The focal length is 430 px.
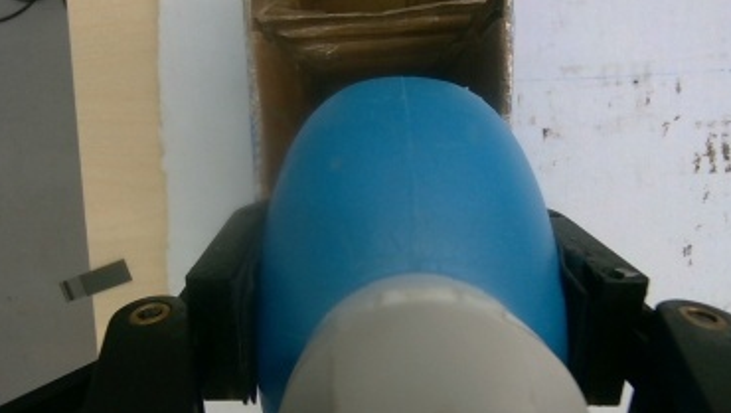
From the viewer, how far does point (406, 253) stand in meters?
0.07

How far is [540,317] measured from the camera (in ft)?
0.25

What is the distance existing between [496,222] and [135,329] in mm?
62

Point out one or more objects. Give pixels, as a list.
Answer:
- grey cap [429, 358]

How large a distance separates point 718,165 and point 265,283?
0.39m

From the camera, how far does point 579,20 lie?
32.5cm

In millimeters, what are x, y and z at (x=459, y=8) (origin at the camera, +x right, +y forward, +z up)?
(38, 175, 81)

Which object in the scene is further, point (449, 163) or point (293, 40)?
point (293, 40)

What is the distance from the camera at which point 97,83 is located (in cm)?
35.4

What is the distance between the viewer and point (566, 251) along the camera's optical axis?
0.282 feet

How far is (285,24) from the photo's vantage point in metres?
0.19

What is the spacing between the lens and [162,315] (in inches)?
2.65

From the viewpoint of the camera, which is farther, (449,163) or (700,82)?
(700,82)

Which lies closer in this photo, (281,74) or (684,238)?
(281,74)

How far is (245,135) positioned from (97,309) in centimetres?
21.2

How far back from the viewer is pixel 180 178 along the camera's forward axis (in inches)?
13.76

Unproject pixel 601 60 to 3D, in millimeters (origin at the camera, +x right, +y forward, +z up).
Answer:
(178, 328, 111)

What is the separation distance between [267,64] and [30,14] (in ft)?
3.85
